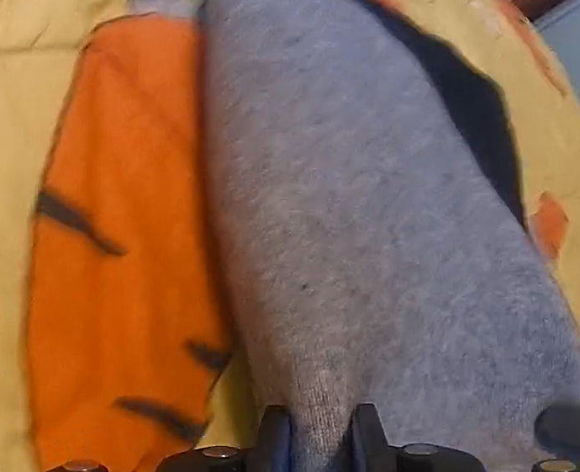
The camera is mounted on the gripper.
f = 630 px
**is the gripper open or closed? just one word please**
open

**I'd like to know which is nearer the camera: the small grey knit garment @ (352, 181) or the spot at (139, 304).**
The nearer one is the spot at (139, 304).

**Could you work out the distance between the spot at (8, 174) and the spot at (530, 3) (inches)?**
The distance is about 63.8 in.

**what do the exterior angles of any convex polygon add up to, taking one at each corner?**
they always add up to 360 degrees.

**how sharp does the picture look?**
a bit soft and blurry

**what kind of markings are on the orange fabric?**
dark tapered stripes, like a tiger's

**I want the one farther from the camera, the spot at (530, 3) or the spot at (229, 213).**
My answer is the spot at (530, 3).

**distance from the small grey knit garment @ (352, 181) to the spot at (139, 304) (inches)?**
Straight line: 3.1 in.

